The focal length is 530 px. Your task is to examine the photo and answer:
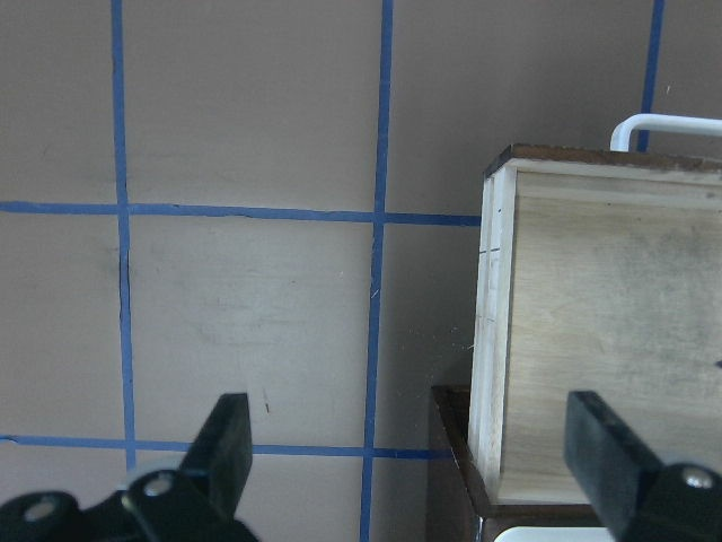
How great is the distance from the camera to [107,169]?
0.488 m

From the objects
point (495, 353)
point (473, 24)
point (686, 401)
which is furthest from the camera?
point (473, 24)

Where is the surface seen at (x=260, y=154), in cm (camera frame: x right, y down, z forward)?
(-10.1, -10.6, 48.7)

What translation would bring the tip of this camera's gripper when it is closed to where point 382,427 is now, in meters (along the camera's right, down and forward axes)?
(0.002, 0.119, 0.369)

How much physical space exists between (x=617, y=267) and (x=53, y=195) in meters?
0.496

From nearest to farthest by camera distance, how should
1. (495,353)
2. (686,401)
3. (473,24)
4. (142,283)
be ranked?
(495,353) → (686,401) → (473,24) → (142,283)

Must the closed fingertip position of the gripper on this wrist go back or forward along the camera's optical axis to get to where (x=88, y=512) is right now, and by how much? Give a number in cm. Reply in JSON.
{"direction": "back", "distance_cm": 5.8}

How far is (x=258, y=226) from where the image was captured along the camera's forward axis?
1.629 ft

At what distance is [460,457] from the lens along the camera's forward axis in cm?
38.1

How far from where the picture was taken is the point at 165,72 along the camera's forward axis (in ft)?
1.559

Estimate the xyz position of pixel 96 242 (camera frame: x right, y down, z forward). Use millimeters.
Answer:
(-259, -26, 498)

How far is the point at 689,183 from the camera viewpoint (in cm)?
34.8

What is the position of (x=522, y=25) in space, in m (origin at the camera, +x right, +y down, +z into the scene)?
(0.137, -0.218, 0.471)

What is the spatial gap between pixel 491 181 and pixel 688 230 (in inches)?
6.25

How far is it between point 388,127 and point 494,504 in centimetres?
32.3

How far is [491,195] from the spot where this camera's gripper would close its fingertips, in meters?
0.257

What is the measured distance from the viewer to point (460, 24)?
18.52 inches

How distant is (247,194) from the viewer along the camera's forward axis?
19.37 inches

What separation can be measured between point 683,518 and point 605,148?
1.516ft

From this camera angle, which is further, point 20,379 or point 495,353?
point 20,379

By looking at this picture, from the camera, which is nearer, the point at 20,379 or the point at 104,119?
the point at 104,119

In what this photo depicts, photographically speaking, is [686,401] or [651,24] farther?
[651,24]

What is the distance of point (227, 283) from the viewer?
0.505 meters

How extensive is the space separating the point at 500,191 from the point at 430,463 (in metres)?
0.287

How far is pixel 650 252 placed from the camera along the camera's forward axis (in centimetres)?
40.0

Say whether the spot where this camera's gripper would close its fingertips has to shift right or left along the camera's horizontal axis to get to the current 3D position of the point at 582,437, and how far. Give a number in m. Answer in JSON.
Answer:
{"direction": "right", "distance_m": 0.042}

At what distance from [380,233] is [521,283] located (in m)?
0.151
